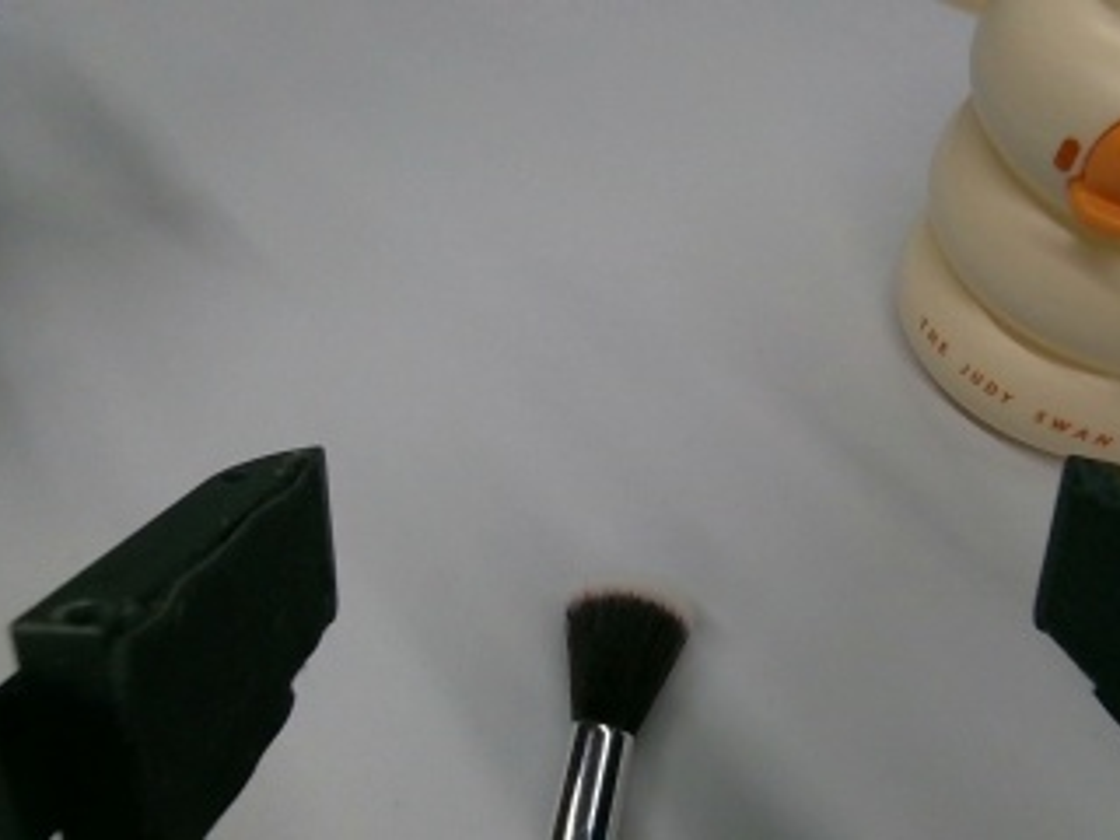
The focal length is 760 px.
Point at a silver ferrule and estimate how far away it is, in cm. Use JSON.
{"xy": [600, 743], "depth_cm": 15.4}
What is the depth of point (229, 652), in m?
0.06
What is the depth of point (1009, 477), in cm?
19.2
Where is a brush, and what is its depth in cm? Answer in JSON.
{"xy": [628, 631], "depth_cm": 16.3}
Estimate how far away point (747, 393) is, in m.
0.21
